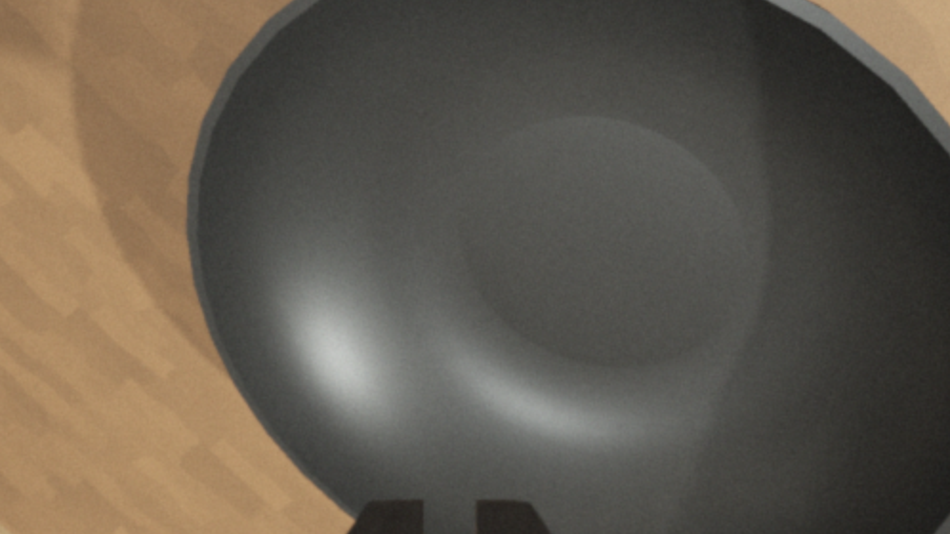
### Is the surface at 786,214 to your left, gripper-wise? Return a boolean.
False

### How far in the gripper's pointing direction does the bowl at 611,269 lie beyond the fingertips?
Roughly 11.5 centimetres

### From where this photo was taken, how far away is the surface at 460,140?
Roughly 24.9 centimetres

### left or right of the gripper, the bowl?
Right

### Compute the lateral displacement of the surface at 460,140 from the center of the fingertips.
Right by 0.2 centimetres

